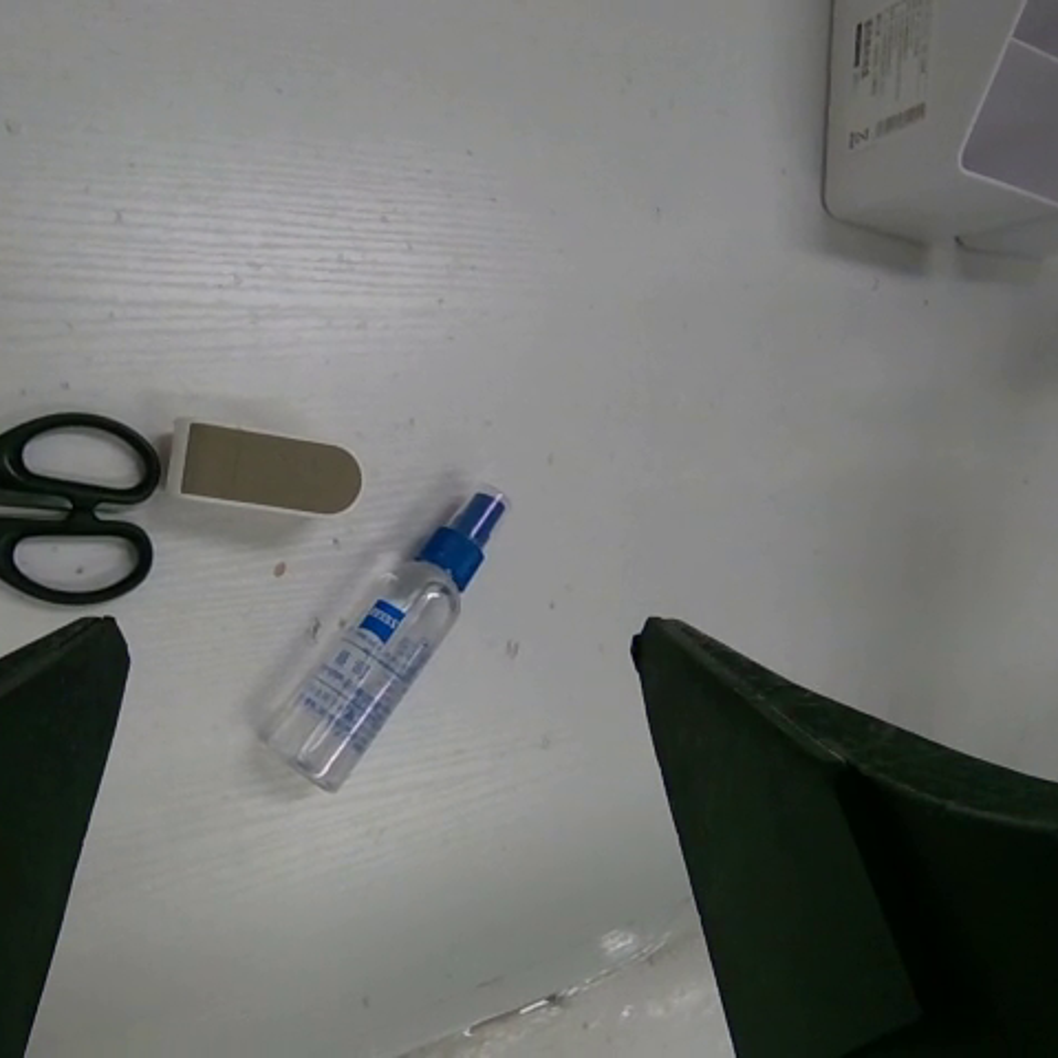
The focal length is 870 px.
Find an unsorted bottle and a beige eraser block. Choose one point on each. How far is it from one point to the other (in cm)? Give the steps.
Unsorted bottle: at (347, 699), depth ≈ 30.9 cm
Beige eraser block: at (223, 463), depth ≈ 28.2 cm
Difference across the image ≈ 9.0 cm
Depth difference = 30.9 - 28.2 = 2.7 cm
Total distance = √(difference across the image² + depth difference²) = √(9.0² + 2.7²) = 9.4 cm
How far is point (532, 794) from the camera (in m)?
0.38
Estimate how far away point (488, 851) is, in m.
0.37
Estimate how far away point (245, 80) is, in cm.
31.2
